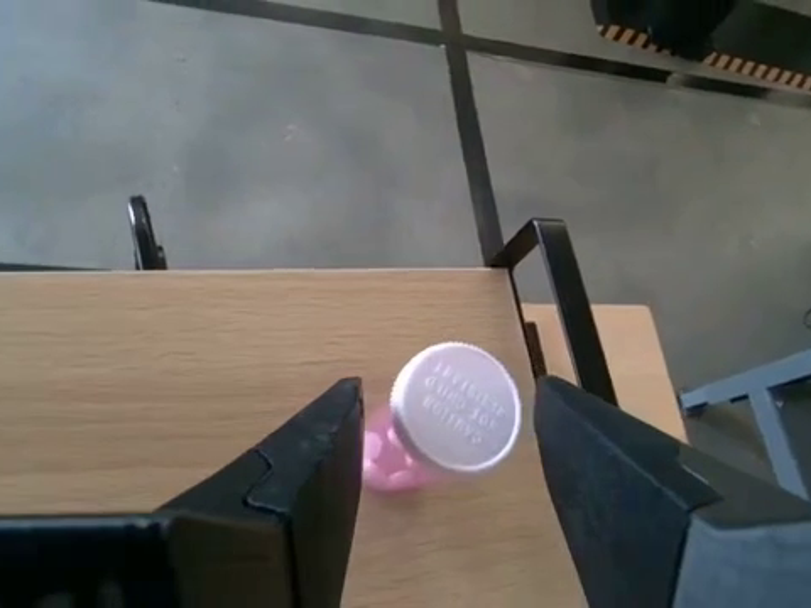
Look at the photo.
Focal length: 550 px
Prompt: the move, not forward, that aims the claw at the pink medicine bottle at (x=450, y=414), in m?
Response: It needs 0.002 meters left and 0.002 meters down.

